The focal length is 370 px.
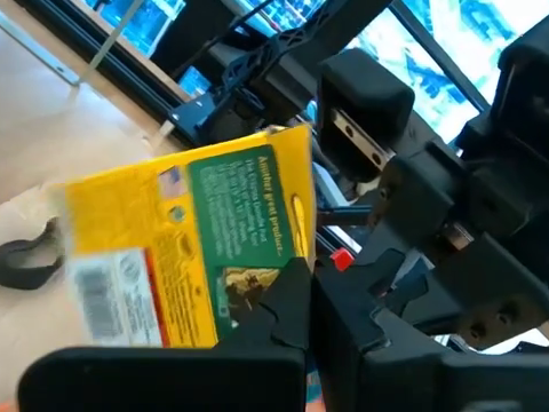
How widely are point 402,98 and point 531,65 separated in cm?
4.2

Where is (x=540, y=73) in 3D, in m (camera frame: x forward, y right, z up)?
(0.109, 0.078, 0.039)

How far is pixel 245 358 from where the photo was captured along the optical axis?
35mm

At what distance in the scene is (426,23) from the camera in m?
2.196

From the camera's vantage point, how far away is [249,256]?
0.116 metres

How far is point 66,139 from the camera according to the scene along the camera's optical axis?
289 mm

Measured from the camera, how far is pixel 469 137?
141 mm

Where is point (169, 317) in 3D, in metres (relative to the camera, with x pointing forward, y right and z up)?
(0.124, -0.035, -0.038)

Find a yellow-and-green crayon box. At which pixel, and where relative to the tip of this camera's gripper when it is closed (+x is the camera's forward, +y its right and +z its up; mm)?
(197, 239), offset (11, -34, 9)

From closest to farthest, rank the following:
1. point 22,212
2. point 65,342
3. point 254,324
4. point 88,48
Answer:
point 254,324 → point 65,342 → point 22,212 → point 88,48

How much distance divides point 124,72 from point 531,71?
0.397 metres

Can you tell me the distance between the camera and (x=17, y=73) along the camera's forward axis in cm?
30.3

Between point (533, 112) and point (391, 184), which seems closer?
point (533, 112)

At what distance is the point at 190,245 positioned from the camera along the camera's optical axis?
0.121 meters

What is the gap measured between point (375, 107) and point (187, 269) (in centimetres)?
9.2

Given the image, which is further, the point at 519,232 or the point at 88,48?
the point at 88,48

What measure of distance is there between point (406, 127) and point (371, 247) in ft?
0.165

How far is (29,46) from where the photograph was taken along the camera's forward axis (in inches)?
13.44
